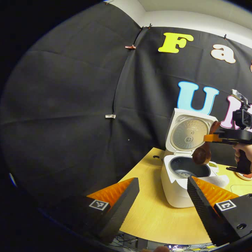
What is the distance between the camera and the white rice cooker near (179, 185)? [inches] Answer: Roughly 10.7 inches.
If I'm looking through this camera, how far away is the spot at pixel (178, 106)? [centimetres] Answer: Depth: 78.3 centimetres.
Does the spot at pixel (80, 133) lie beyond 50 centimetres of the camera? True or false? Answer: True.
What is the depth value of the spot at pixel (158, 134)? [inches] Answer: Close to 35.2 inches.
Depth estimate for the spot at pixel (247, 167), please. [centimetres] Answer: 13.8 centimetres.
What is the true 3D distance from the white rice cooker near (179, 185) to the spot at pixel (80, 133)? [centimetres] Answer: About 69.5 centimetres apart.
